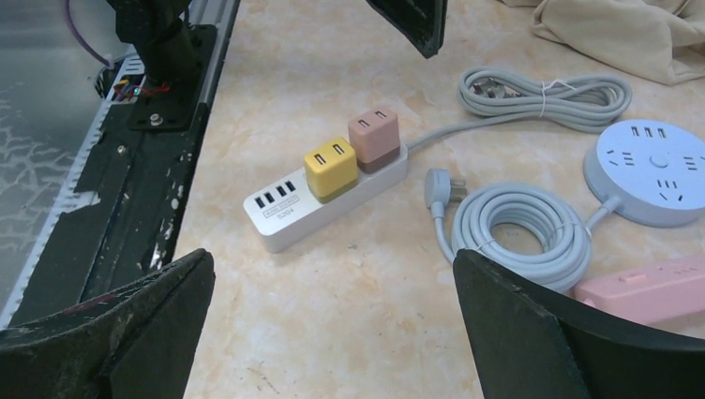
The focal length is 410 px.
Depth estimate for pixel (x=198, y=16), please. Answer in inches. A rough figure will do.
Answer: 23
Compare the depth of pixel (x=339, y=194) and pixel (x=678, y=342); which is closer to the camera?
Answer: pixel (x=678, y=342)
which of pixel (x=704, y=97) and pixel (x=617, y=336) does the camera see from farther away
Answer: pixel (x=704, y=97)
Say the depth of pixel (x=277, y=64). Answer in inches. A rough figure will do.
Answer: 21
